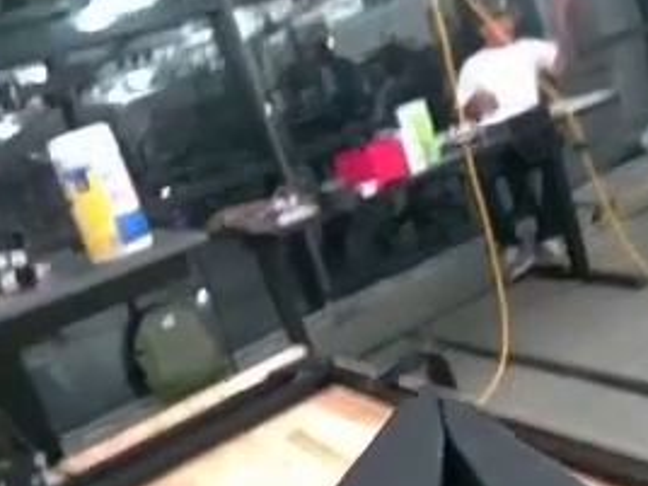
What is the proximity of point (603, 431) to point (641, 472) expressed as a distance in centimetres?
207.3

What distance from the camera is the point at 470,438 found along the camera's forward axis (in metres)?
0.088

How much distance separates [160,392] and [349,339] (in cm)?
101.2

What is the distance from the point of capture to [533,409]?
2699 mm

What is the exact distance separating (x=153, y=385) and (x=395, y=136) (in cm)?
171.1

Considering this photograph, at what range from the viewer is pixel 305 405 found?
2.764 ft

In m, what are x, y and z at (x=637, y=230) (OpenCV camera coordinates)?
(1.759, -0.068, 4.308)

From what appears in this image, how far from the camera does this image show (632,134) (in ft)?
16.737

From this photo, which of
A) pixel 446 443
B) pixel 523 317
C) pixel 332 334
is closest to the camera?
pixel 446 443

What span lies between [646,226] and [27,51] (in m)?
3.319

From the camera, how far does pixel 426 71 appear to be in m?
4.500

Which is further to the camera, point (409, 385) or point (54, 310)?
point (54, 310)

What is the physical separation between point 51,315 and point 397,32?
3.528m

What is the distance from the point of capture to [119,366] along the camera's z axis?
3.842m

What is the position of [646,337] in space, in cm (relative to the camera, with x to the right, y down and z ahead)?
(126.4, 36.8, 297.3)

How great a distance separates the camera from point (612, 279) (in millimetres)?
3689

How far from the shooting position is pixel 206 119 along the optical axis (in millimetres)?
4104

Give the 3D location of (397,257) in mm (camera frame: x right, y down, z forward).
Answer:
(444, 90, 4647)

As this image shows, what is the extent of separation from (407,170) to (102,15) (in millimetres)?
1866

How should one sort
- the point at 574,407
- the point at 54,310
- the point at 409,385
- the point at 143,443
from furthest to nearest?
the point at 574,407, the point at 54,310, the point at 143,443, the point at 409,385

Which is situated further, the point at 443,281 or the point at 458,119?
the point at 443,281

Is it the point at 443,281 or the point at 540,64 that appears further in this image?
the point at 443,281

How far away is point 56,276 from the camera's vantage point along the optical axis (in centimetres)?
137.1
